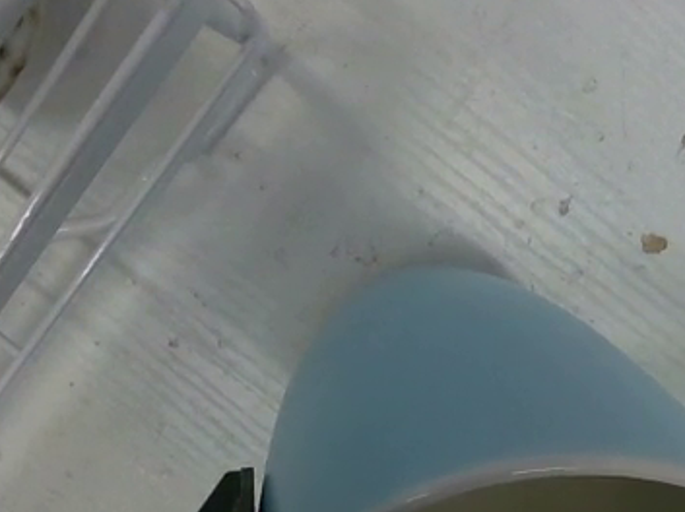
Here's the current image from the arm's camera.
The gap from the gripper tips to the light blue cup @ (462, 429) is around 2 inches.
